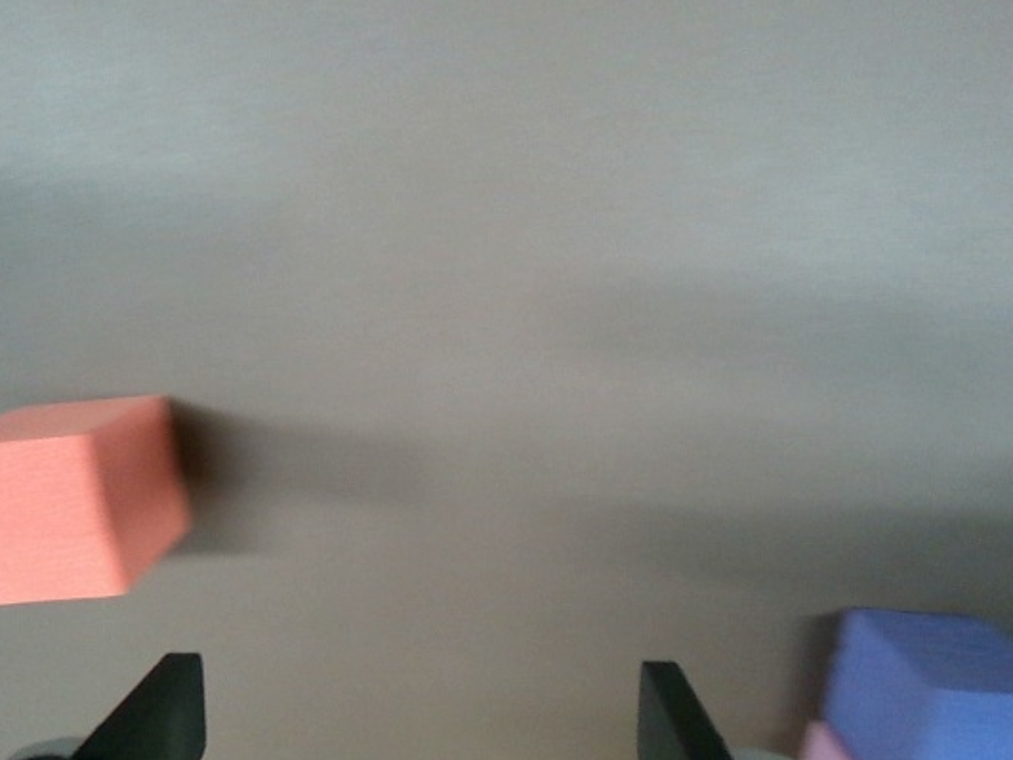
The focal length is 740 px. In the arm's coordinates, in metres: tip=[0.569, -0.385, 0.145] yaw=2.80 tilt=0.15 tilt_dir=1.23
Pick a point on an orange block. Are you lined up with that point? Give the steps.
Orange block: at (54, 501)
Spot straight below the gripper: (444, 483)
Gap right in the picture: about -0.132 m
Gap up in the picture: about 0.016 m (measured in the arm's xy plane; from this camera angle, the point appears below the landing spot)
Picture right, in the arm's axes = (cos(yaw), sin(yaw)) = (cos(2.80), sin(2.80)) = (-0.942, 0.335)
Picture up, in the arm's axes = (-sin(yaw), cos(yaw)) = (-0.335, -0.942)
Move = gap right * picture right + gap up * picture up = -0.132 * (-0.942, 0.335) + 0.016 * (-0.335, -0.942) = (0.119, -0.059) m
New position = tip + move = (0.569, -0.385) + (0.119, -0.059) = (0.688, -0.444) m
Distance to move = sqrt(0.119^2 + (-0.059)^2) = 0.133 m
Lined up (within 0.02 m)? 0.133 >= 0.02, so no
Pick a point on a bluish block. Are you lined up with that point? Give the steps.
Bluish block: at (949, 715)
Spot straight below the gripper: (444, 483)
Gap right in the picture: about 0.184 m
Gap up in the picture: about -0.074 m
Picture right, in the arm's axes = (cos(yaw), sin(yaw)) = (cos(2.80), sin(2.80)) = (-0.942, 0.335)
Picture up, in the arm's axes = (-sin(yaw), cos(yaw)) = (-0.335, -0.942)
Move = gap right * picture right + gap up * picture up = 0.184 * (-0.942, 0.335) + (-0.074) * (-0.335, -0.942) = (-0.149, 0.131) m
New position = tip + move = (0.569, -0.385) + (-0.149, 0.131) = (0.420, -0.254) m
Distance to move = sqrt((-0.149)^2 + 0.131^2) = 0.198 m
Lined up (within 0.02 m)? 0.198 >= 0.02, so no
